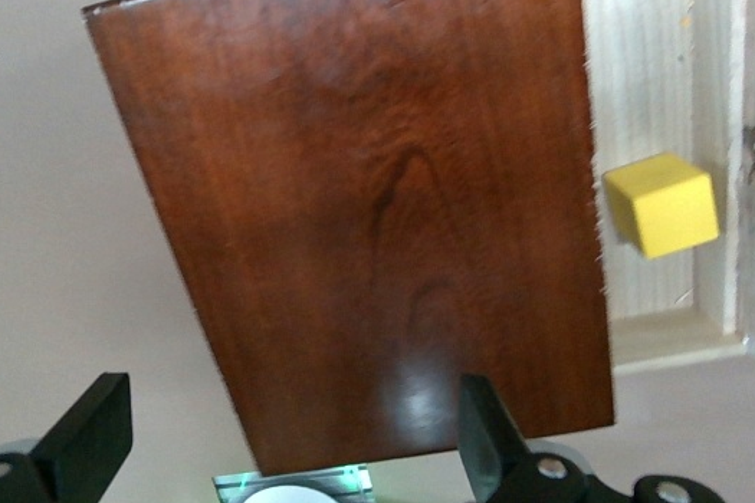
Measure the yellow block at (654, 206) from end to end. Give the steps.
Physical size ≈ 6.8 cm
Opposite edges: (611, 220), (714, 189)
Size in the image = √((714 − 611)² + (220 − 189)²) = 108 px
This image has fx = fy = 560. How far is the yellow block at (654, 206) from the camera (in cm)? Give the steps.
Depth = focal length × physical size / size in the image = 560 × 6.8 / 108 = 35.3 cm
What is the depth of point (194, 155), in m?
0.321
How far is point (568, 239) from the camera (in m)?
0.328
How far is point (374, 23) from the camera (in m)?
0.289
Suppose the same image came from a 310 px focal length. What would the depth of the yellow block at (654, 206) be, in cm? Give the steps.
Depth = focal length × physical size / size in the image = 310 × 6.8 / 108 = 19.5 cm
